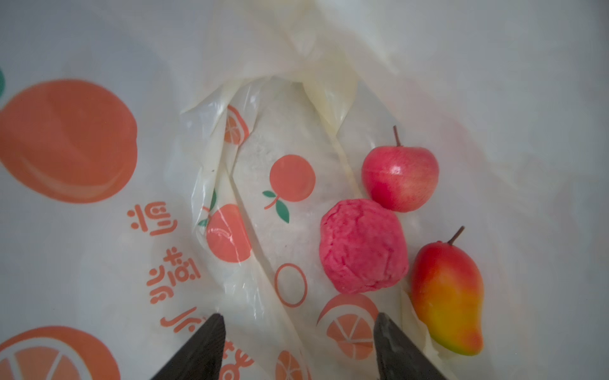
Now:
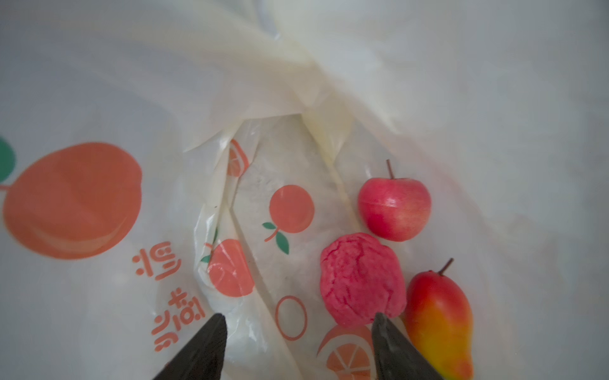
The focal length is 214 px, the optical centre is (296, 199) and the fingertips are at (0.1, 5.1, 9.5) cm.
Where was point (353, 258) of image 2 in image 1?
[352, 218]
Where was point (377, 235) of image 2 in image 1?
[381, 205]
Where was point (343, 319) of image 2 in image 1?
[342, 282]
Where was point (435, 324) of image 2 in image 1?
[443, 294]
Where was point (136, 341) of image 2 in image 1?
[131, 292]
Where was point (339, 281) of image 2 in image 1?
[338, 241]
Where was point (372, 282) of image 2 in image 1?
[371, 241]
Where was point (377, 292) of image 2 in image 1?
[376, 250]
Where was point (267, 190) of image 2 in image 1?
[267, 160]
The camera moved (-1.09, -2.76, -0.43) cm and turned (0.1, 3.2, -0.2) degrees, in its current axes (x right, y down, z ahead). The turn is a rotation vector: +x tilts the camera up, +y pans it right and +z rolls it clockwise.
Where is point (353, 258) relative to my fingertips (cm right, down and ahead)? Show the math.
Match in image 1: (352, 218)
Lens distortion: small, but non-square pixels can throw off triangulation
Estimated depth ≈ 15.9 cm
Right of the camera ≈ 4.3 cm
Down from the camera ≈ 4.1 cm
From the fingertips = (right, down, depth) - fingertips = (4.3, 4.1, 15.9) - (0.1, 5.1, 9.5) = (4.2, -1.0, 6.4) cm
Is that point where the fingertips would close? no
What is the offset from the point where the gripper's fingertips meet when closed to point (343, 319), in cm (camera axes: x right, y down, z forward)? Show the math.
Match in image 1: (342, 282)
Lens distortion: small
Corrected for the turn = (342, 282) rotated by (-0.1, -3.2, 0.2) degrees = (329, 282)
Shift in y = 282 - 319 = -37 px
Pixels from centre = 282 - 199 = 83 px
Depth = (focal length · move down - pixels from centre · move ahead) / shift = (214 · (-2.76) - 83 · (-0.43)) / (-37) = (-590.64 - (-35.69)) / (-37) = -554.95 / (-37) = 15.0 cm
Right of the camera ≈ 3.4 cm
Down from the camera ≈ 7.9 cm
From the fingertips = (right, down, depth) - fingertips = (3.4, 7.9, 15.0) - (0.1, 5.1, 9.5) = (3.3, 2.8, 5.5) cm
Is that point where the fingertips would close? no
